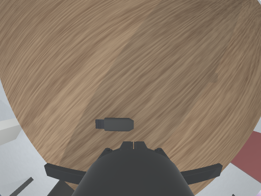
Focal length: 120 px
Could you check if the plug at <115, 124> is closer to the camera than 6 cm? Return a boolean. False
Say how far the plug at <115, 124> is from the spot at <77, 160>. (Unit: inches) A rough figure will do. 4 in
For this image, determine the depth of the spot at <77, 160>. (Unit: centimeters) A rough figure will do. 16 cm
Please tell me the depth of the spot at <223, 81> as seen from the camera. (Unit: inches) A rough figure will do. 6 in
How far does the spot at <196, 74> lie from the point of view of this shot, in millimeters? 156 mm
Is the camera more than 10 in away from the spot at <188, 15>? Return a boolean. False
